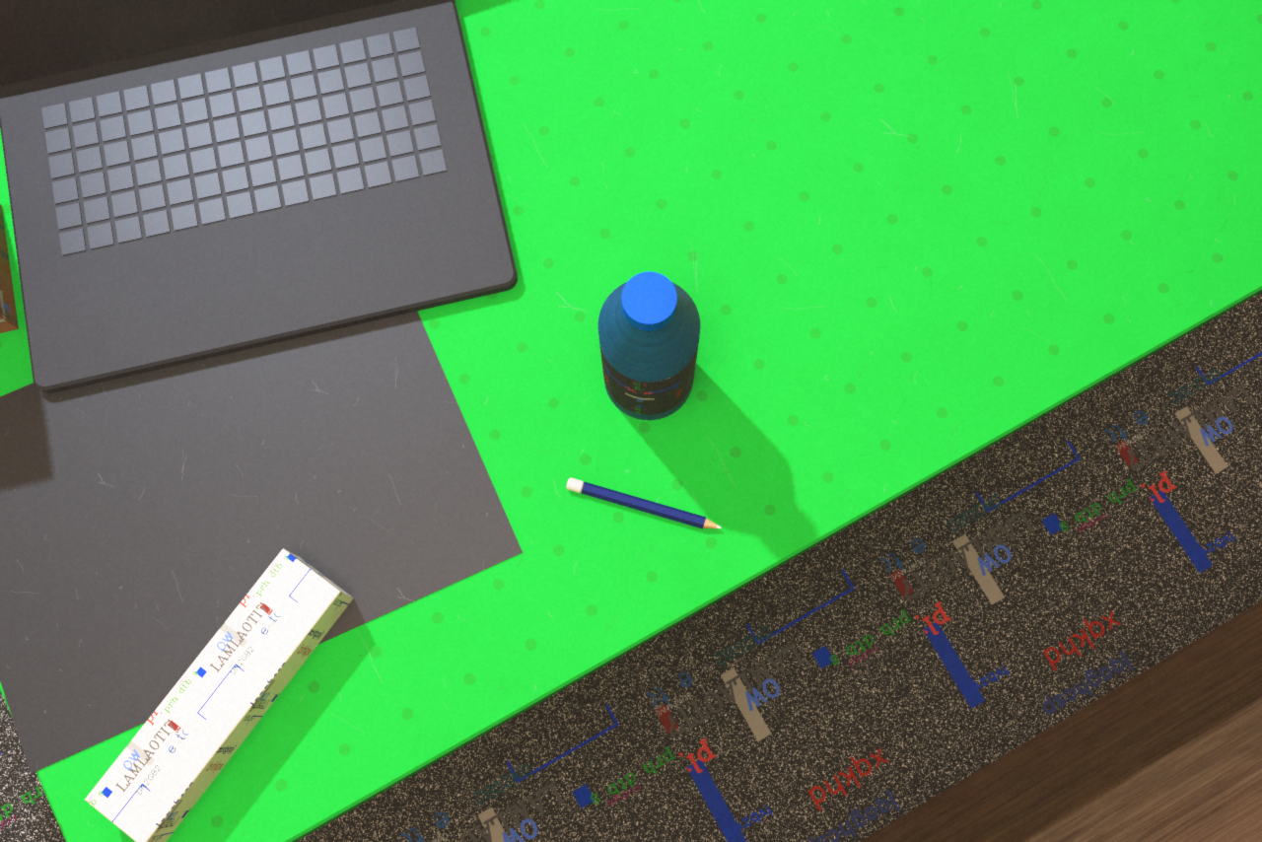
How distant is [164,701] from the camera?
0.776 metres

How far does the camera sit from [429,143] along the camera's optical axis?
2.914 feet

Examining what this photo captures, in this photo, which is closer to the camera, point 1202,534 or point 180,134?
point 180,134

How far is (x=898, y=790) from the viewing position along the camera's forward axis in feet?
5.173

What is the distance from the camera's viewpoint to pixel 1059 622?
1.622 m

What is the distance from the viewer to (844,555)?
164.5 centimetres

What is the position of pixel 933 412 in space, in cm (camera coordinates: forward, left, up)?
(85.4, -19.8, 0.5)

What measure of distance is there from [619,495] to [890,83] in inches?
13.74

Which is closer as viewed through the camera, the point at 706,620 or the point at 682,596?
the point at 682,596

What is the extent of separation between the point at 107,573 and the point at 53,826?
3.010 feet

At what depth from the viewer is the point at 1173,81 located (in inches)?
35.74

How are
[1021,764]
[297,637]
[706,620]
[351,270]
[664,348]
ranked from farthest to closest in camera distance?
[706,620] → [1021,764] → [351,270] → [297,637] → [664,348]

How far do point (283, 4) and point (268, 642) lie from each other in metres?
0.432

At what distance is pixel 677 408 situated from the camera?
85.3 centimetres

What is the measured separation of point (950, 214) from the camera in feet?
2.908

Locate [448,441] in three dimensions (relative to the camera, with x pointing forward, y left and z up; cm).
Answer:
(85.2, 12.0, -1.3)

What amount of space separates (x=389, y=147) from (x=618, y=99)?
162mm
